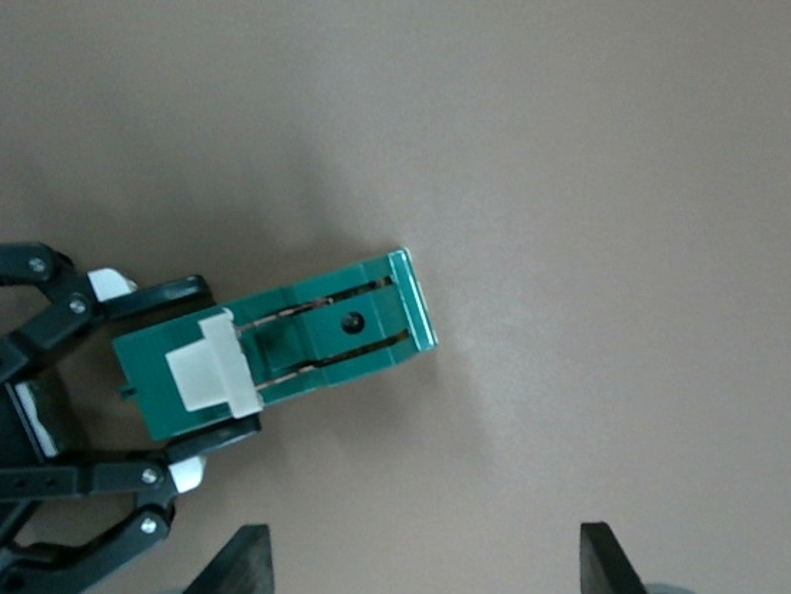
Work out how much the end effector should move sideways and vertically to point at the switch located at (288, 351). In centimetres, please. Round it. left: 6; up: 5
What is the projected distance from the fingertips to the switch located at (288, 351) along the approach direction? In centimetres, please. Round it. 6
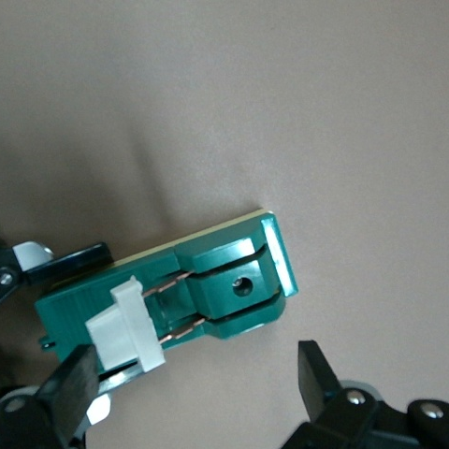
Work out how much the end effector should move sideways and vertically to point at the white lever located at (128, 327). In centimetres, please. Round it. left: 3; up: 2
